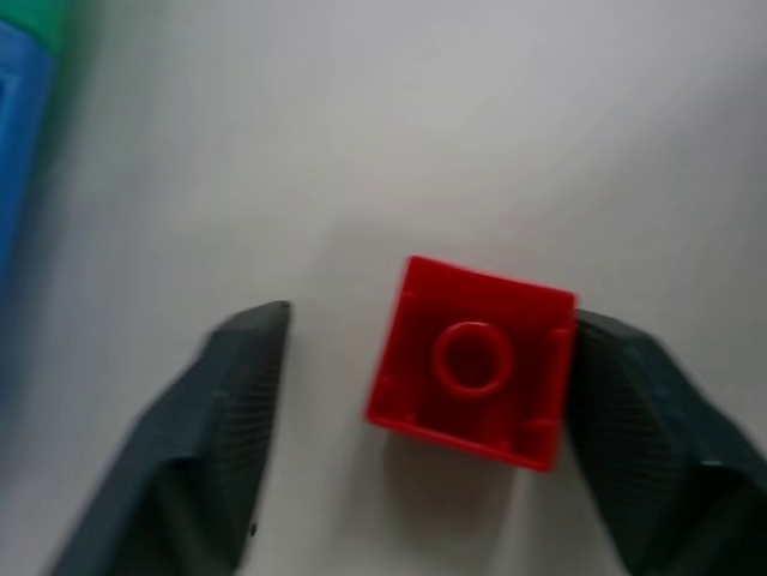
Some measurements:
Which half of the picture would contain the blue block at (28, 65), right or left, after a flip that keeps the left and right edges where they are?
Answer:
left
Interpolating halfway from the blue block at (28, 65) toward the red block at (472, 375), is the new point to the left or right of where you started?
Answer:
right
